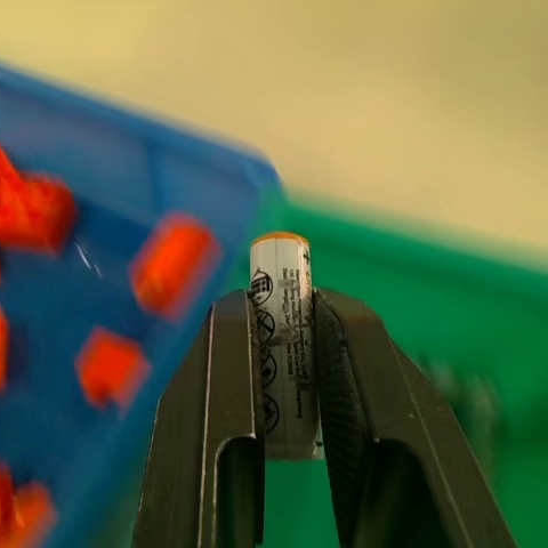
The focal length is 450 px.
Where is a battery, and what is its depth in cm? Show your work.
Location: (283, 344)
Endpoints: (277, 234), (293, 459)
Size in pixels = sqrt((293 - 277)**2 + (459 - 234)**2) = 226 px
Physical size ~ 4.5 cm
Distance = focal length * physical size / size in pixels = 450 * 4.5 / 226 = 9.0 cm
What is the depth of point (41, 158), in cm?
21.9
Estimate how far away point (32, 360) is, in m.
0.189
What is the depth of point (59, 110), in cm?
20.7
